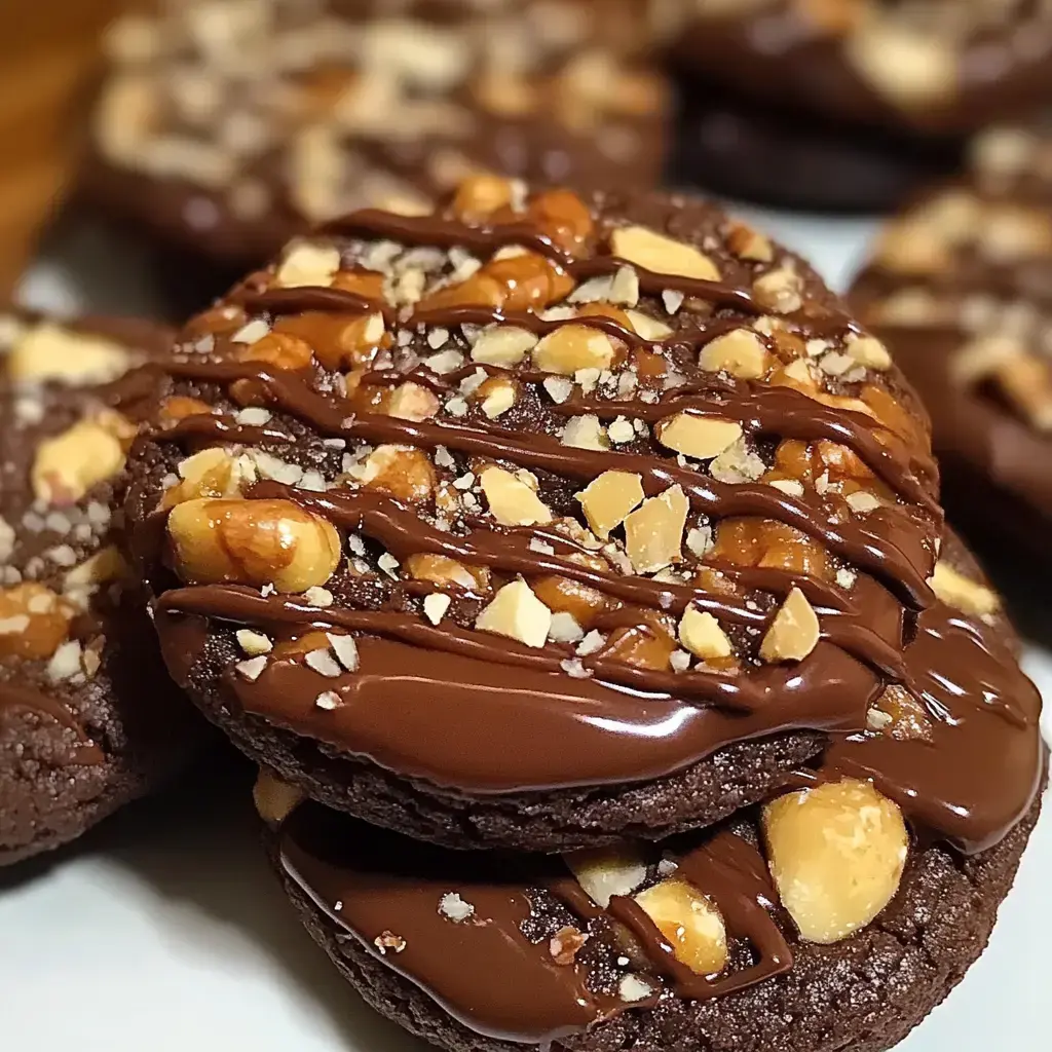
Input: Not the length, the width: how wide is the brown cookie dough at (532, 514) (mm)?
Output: 76 mm
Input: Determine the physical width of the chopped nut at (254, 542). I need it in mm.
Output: 8 mm
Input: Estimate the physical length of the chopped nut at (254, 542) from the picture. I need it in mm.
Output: 16 mm
